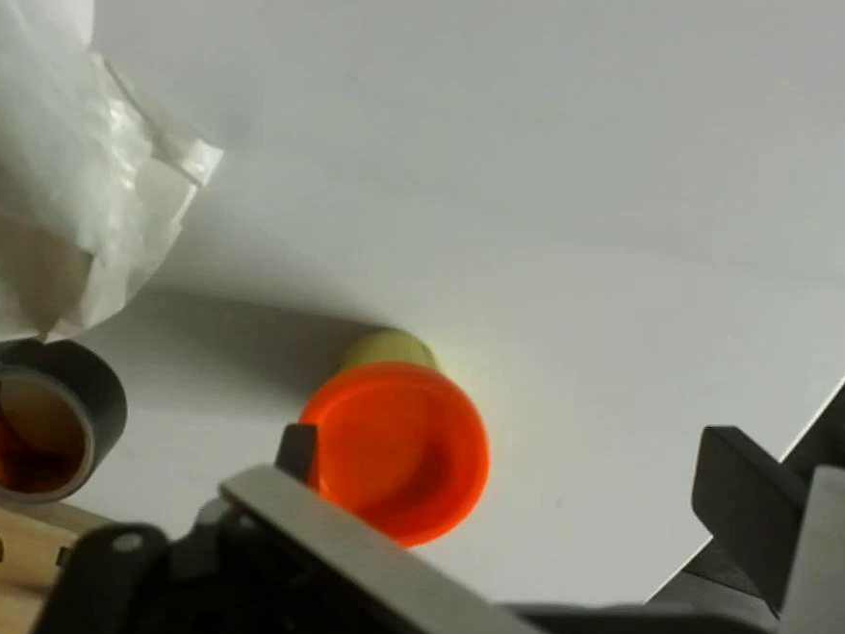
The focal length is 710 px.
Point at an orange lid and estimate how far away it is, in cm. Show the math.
Location: (400, 458)
Edge pixels: (314, 394), (479, 494)
Size in the image = sqrt((479 - 314)**2 + (494 - 394)**2) = 193 px
True size ~ 4.9 cm
Depth = focal length * true size / size in the image = 710 * 4.9 / 193 = 18.0 cm
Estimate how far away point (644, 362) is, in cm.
23.8
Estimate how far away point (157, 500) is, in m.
0.25
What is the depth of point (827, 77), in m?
0.21
